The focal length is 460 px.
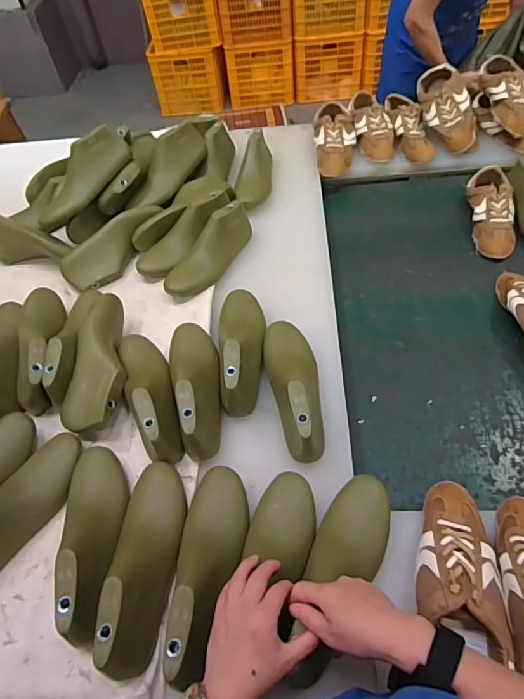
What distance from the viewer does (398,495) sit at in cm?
68.6

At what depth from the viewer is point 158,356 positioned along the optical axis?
80.3 centimetres

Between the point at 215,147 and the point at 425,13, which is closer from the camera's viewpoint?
the point at 215,147

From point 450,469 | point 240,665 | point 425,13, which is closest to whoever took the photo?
point 240,665

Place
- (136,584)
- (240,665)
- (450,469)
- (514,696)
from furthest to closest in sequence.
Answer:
(450,469) → (136,584) → (240,665) → (514,696)

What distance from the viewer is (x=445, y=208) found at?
1.070 meters

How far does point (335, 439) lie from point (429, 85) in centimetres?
99.1

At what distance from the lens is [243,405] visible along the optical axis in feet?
2.364

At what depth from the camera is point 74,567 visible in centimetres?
53.9

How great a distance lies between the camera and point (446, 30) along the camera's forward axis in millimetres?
1478

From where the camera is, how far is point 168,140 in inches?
40.54

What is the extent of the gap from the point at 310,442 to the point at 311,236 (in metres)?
0.520

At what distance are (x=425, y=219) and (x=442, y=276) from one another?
184mm

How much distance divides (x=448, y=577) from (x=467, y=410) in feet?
1.047

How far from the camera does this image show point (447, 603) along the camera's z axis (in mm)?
495

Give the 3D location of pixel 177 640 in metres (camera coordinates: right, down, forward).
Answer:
(-0.090, 0.309, 0.487)

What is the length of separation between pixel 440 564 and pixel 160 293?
687 millimetres

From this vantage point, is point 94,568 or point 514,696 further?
point 94,568

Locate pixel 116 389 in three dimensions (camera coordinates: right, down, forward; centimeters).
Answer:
(-23.1, 6.3, 73.0)

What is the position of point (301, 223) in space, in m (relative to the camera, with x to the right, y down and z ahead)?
(0.086, -0.279, 1.017)

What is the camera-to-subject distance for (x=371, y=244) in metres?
1.023

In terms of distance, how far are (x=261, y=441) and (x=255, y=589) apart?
0.814ft

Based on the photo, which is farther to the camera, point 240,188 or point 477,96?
point 477,96
